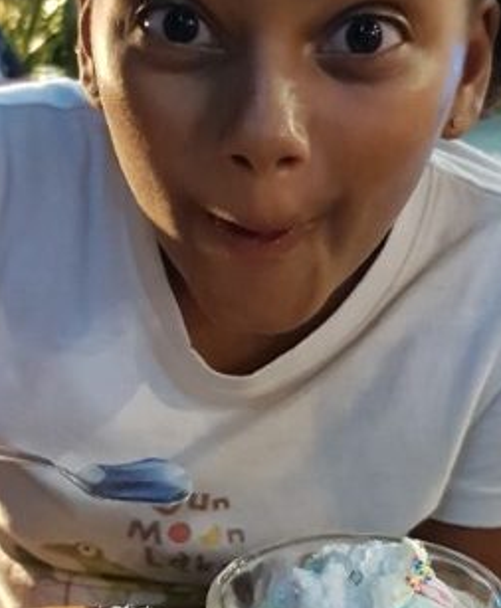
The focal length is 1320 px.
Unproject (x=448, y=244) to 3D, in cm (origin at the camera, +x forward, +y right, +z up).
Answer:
(135, 20, 6)

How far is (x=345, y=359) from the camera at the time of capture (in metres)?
1.32

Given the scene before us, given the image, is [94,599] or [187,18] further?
[94,599]

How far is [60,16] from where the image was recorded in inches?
310

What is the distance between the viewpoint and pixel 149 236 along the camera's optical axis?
4.37 feet

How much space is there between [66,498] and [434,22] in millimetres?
608

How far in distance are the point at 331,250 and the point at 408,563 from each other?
0.85 feet

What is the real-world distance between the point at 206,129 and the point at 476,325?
1.47 feet

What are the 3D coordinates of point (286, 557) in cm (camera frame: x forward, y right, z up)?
(107, 3, -21)

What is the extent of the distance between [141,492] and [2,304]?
26cm

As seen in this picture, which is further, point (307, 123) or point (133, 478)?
point (133, 478)

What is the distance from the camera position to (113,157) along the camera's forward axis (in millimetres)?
1357

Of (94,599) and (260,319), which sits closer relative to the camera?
(260,319)

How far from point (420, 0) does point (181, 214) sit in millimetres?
249

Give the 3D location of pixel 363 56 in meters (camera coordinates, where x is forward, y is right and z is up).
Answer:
(1.00, 0.08, 0.19)

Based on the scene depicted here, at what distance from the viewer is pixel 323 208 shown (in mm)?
1041

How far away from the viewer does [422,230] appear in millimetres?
1341

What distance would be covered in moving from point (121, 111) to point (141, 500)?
1.21 feet

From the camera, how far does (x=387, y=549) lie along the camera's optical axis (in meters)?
1.06

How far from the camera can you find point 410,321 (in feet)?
4.37

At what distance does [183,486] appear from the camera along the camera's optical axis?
122cm
